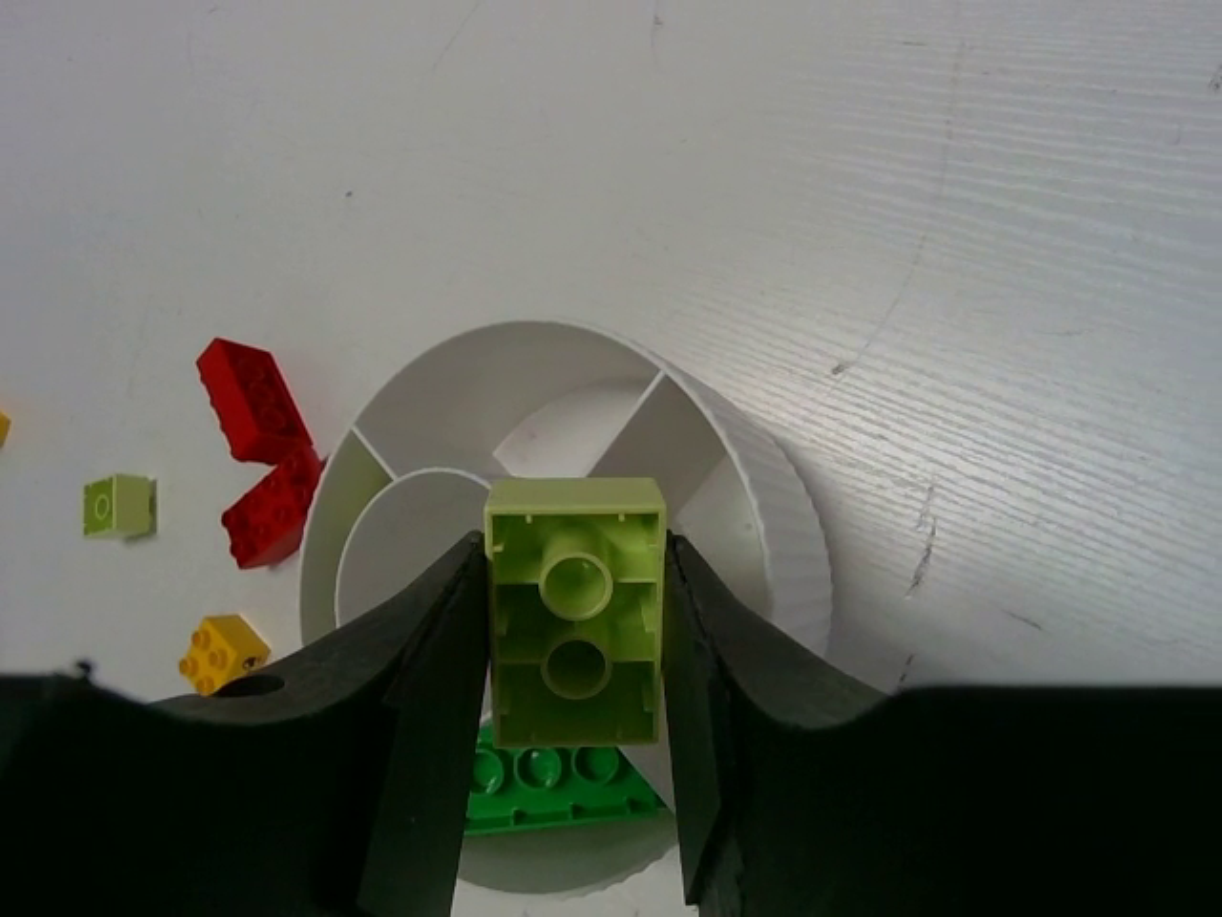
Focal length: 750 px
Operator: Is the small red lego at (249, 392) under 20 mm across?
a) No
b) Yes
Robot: a
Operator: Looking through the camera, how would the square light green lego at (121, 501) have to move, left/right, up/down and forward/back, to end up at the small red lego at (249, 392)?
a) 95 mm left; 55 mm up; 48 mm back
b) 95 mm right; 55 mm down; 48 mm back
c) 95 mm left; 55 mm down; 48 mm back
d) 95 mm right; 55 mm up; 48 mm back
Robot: d
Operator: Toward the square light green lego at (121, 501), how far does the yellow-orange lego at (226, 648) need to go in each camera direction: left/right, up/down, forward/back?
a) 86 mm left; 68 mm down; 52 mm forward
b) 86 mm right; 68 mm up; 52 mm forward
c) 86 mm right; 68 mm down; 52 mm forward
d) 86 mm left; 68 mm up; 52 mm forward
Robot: d
